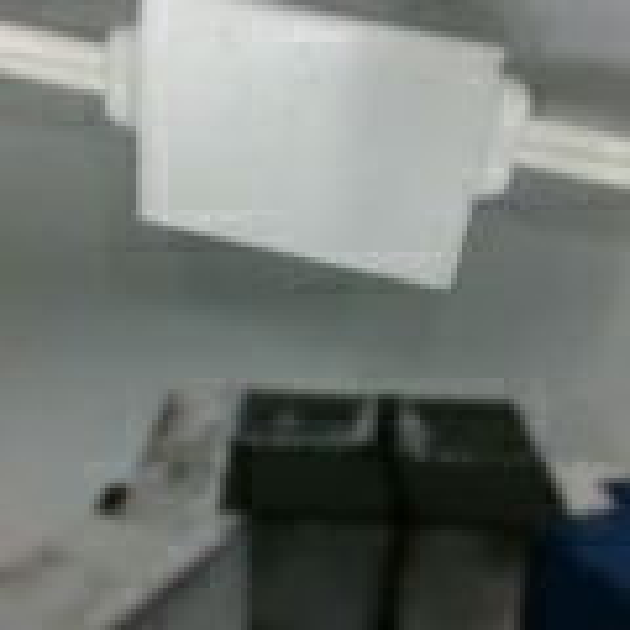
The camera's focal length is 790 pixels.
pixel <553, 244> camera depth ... 0.134 m
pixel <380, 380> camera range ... 0.148 m
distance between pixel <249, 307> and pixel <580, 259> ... 0.057 m
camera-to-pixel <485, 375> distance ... 0.147 m
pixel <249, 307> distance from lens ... 0.140 m
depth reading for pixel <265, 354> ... 0.145 m
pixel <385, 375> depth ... 0.147 m
